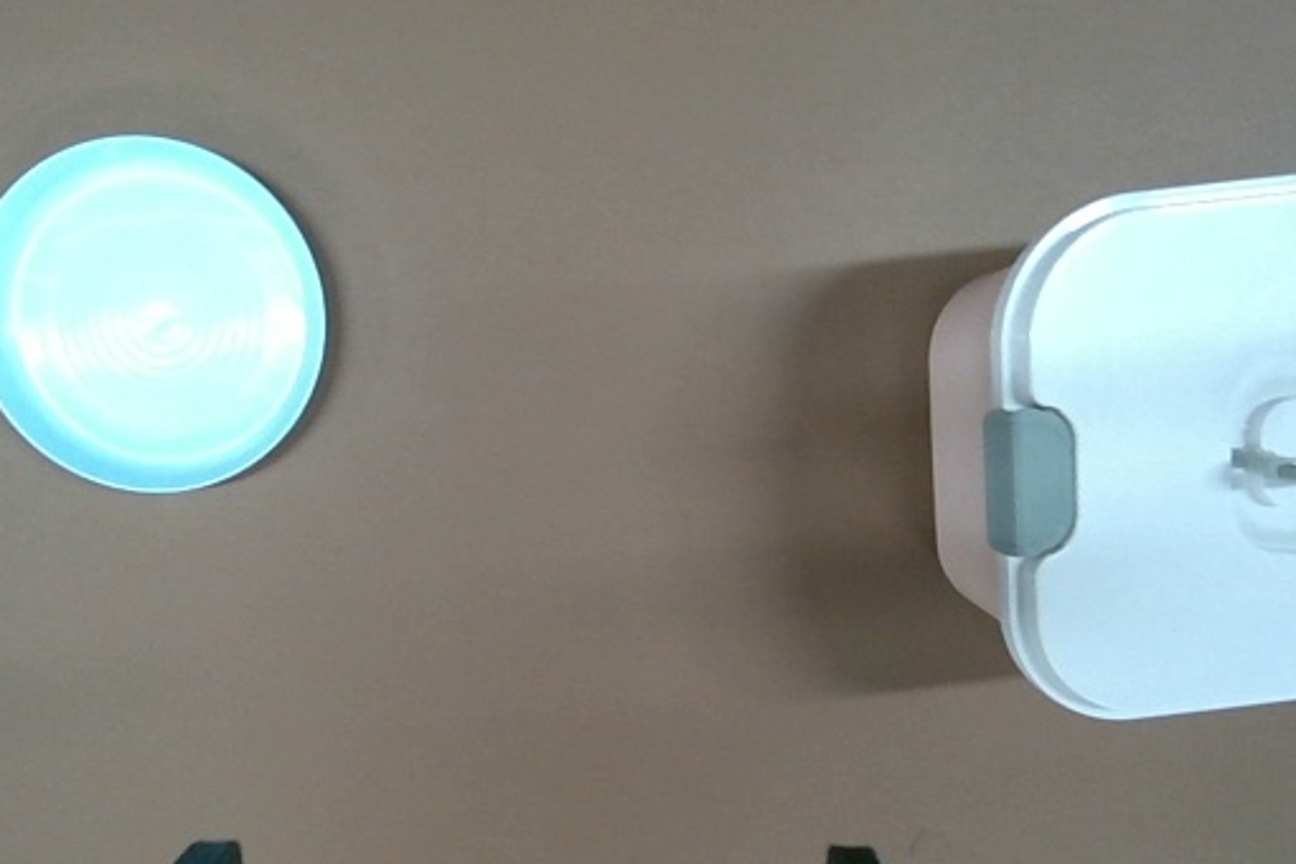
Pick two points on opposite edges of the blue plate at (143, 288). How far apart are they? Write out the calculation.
Real size ≈ 18.6 cm
Edge pixels: (146, 138), (146, 491)
Apparent size = 491 − 138 = 353 px
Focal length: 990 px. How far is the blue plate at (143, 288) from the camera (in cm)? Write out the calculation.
Depth = focal length × real size / apparent size = 990 × 18.6 / 353 = 52.2 cm
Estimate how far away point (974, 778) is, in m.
0.621
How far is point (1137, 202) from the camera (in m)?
0.419
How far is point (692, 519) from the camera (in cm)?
57.9
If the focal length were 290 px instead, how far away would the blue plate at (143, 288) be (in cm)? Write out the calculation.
Depth = focal length × real size / apparent size = 290 × 18.6 / 353 = 15.3 cm
